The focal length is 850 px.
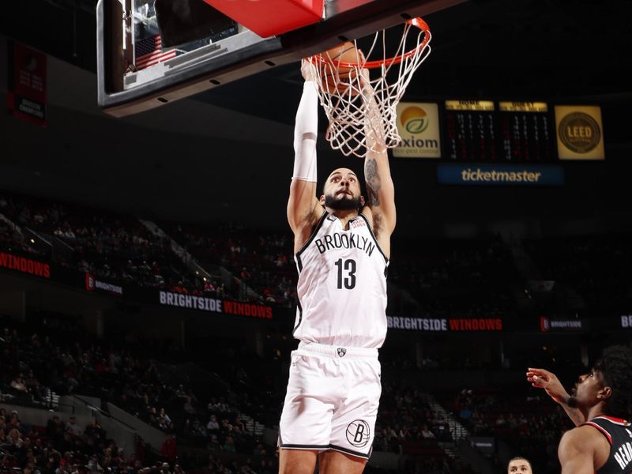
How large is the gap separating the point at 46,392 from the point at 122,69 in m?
12.8

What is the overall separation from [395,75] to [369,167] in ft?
9.34

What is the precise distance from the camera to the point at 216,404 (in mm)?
20906

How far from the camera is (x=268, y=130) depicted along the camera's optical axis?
86.3 ft

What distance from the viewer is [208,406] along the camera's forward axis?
20.5 meters

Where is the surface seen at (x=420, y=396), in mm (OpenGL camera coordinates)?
(3138, -4771, -25531)

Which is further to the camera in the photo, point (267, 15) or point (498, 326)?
point (498, 326)

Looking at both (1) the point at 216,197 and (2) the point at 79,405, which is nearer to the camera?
(2) the point at 79,405

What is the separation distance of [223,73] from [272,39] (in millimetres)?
355

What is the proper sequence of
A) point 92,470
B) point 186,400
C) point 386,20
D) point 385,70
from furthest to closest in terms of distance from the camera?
point 186,400
point 92,470
point 385,70
point 386,20

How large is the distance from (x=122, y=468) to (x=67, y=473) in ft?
4.74

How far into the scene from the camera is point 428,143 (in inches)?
897

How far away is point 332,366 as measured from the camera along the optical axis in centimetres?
476

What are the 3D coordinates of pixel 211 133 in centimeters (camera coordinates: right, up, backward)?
(-317, 315, -2581)

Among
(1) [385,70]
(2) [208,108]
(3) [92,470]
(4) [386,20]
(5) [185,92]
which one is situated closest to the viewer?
(4) [386,20]

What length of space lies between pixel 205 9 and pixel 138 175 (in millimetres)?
21344

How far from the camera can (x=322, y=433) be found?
465cm

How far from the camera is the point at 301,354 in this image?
15.9 ft

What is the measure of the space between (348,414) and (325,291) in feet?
2.29

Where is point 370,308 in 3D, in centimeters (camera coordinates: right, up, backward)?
(31, -41, -487)

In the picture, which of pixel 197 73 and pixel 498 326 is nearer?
pixel 197 73

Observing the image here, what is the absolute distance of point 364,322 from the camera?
15.9ft

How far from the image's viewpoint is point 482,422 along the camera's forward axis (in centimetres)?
2389
